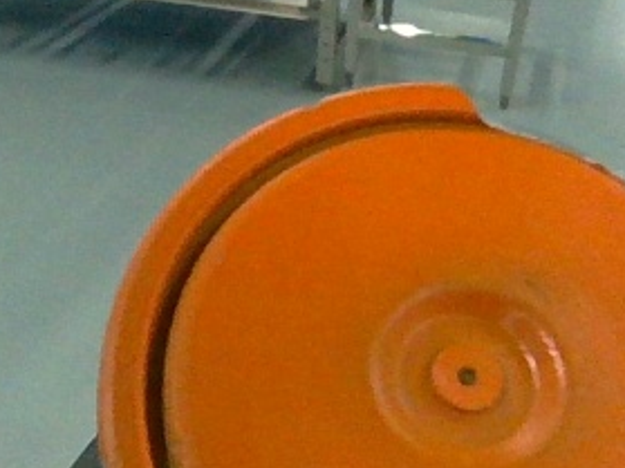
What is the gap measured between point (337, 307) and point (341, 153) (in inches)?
0.46

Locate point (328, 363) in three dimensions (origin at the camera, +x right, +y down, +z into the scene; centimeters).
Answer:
(0.1, 1.0, 6.8)

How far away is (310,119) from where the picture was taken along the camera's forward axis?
0.071 meters

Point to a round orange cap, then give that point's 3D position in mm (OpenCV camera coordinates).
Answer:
[473, 401], at (12, 12, 68)

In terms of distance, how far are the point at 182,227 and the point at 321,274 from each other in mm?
11

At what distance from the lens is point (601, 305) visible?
6.9 centimetres

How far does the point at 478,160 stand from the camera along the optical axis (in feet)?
0.227

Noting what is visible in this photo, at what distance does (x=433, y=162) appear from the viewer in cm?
6.9

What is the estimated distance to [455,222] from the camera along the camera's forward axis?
0.069 meters

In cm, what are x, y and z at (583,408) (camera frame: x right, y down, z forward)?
(2.0, 1.3, 6.8)

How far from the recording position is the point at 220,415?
6.7 cm

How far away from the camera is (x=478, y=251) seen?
0.068 m

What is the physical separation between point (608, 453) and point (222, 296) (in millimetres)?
31

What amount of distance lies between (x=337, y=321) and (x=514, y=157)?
0.018 metres

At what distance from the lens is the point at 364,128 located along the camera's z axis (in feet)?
0.230
